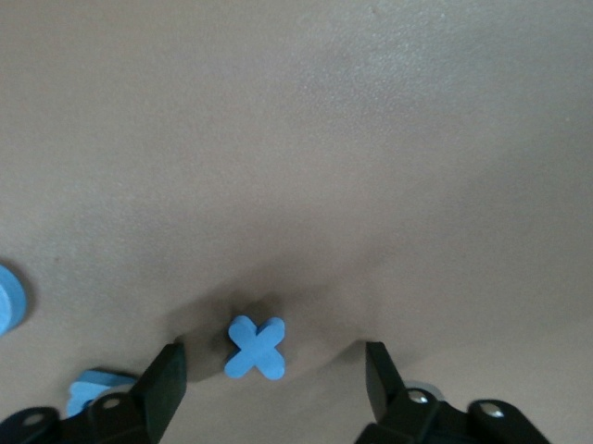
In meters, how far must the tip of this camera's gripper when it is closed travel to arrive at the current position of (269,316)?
0.026

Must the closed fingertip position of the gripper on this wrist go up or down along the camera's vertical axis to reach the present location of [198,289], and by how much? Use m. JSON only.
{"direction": "up", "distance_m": 0.033}

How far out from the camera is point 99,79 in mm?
131

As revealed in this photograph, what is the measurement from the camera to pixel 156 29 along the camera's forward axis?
5.08 inches

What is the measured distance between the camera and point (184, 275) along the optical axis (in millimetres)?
145

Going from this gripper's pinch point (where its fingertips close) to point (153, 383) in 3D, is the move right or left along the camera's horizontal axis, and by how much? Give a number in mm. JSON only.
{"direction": "left", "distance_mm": 38}

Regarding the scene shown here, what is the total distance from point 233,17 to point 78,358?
5.92 inches

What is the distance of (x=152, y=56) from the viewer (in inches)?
5.14

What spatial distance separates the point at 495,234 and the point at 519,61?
67 mm

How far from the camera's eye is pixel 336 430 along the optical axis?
15.9 centimetres

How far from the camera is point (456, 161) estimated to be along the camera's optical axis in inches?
5.54

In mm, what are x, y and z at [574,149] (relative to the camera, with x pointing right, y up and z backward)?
(110, 30, -142)

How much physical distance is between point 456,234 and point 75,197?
0.498 feet

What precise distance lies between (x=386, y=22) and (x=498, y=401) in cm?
13.1

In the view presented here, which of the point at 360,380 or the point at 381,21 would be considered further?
the point at 360,380

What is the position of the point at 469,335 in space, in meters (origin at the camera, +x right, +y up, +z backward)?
(0.073, -0.048, -0.153)

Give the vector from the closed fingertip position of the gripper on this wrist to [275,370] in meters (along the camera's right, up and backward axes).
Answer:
(0.002, 0.000, 0.020)

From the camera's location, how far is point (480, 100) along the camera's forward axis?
0.450 feet

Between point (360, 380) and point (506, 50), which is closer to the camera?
point (506, 50)

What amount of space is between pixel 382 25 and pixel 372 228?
76mm

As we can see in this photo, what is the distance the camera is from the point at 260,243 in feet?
0.471

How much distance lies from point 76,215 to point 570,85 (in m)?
0.198

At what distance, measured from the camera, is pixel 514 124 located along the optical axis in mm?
139

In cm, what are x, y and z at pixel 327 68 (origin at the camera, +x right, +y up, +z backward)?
(1.1, 5.8, -13.3)
